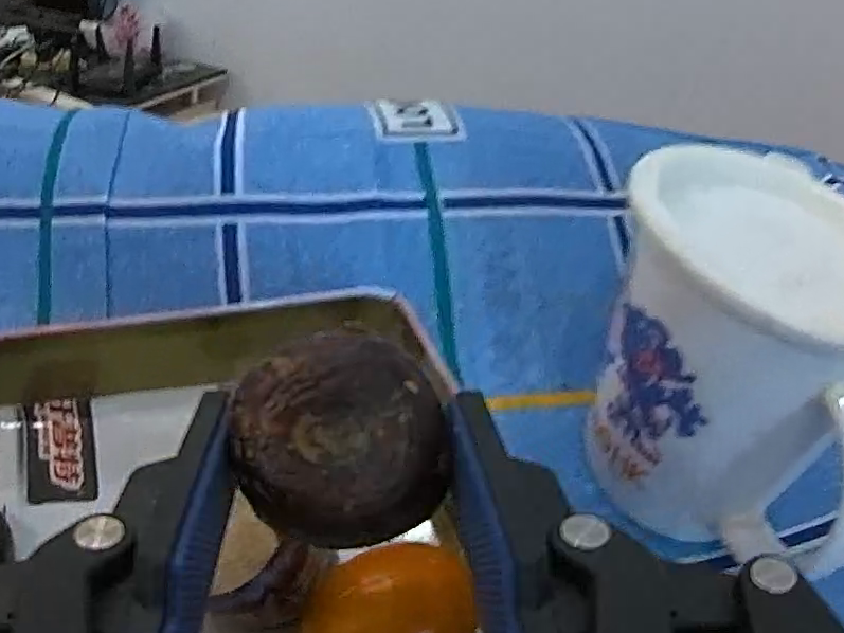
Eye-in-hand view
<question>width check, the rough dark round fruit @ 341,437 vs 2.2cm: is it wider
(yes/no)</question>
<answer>Yes.</answer>
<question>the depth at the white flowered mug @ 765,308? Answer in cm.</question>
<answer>The estimated depth of the white flowered mug @ 765,308 from the camera is 11.9cm.</answer>
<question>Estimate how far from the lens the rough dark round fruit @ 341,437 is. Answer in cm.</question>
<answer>The camera sees the rough dark round fruit @ 341,437 at a depth of 10.3cm.</answer>
